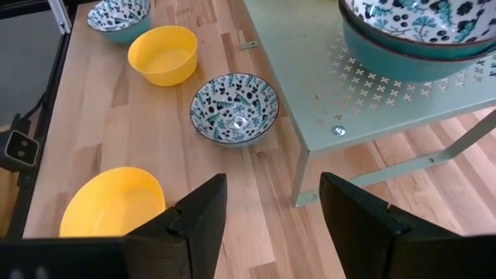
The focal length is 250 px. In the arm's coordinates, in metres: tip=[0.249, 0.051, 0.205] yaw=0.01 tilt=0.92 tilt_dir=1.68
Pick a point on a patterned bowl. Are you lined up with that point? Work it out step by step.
Patterned bowl: at (442, 29)
Where the gripper would land if lowered vertically: (285, 253)
Gap right in the image ≈ 0.144 m
Gap up in the image ≈ 0.147 m
Image right, in the arm's axes = (cos(yaw), sin(yaw)) = (cos(0.01), sin(0.01)) = (1.000, 0.010)
Image up, in the arm's axes = (-sin(yaw), cos(yaw)) = (-0.010, 1.000)
Move = gap right * image right + gap up * image up = 0.144 * (1.000, 0.010) + 0.147 * (-0.010, 1.000) = (0.143, 0.148) m
Goal = tip + move = (0.249, 0.051) + (0.143, 0.148) = (0.392, 0.199) m
Length of the move = sqrt(0.143^2 + 0.148^2) = 0.206 m
Lined up (within 0.02 m)? 0.206 >= 0.02, so no
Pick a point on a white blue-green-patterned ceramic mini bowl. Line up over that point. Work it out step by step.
White blue-green-patterned ceramic mini bowl: at (235, 104)
Where the gripper would land if lowered vertically: (285, 253)
Gap right in the image ≈ -0.062 m
Gap up in the image ≈ 0.211 m
Image right, in the arm's axes = (cos(yaw), sin(yaw)) = (cos(0.01), sin(0.01)) = (1.000, 0.010)
Image up, in the arm's axes = (-sin(yaw), cos(yaw)) = (-0.010, 1.000)
Move = gap right * image right + gap up * image up = -0.062 * (1.000, 0.010) + 0.211 * (-0.010, 1.000) = (-0.064, 0.210) m
Goal = tip + move = (0.249, 0.051) + (-0.064, 0.210) = (0.185, 0.261) m
Length of the move = sqrt((-0.064)^2 + 0.210^2) = 0.220 m
Already lined up (within 0.02 m)? 0.220 >= 0.02, so no
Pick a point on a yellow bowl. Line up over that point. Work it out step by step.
Yellow bowl: at (163, 54)
Where the gripper would land if lowered vertically: (285, 253)
Gap right in the image ≈ -0.207 m
Gap up in the image ≈ 0.347 m
Image right, in the arm's axes = (cos(yaw), sin(yaw)) = (cos(0.01), sin(0.01)) = (1.000, 0.010)
Image up, in the arm's axes = (-sin(yaw), cos(yaw)) = (-0.010, 1.000)
Move = gap right * image right + gap up * image up = -0.207 * (1.000, 0.010) + 0.347 * (-0.010, 1.000) = (-0.210, 0.345) m
Goal = tip + move = (0.249, 0.051) + (-0.210, 0.345) = (0.039, 0.396) m
Length of the move = sqrt((-0.210)^2 + 0.345^2) = 0.404 m
Already lined up (within 0.02 m)? 0.404 >= 0.02, so no
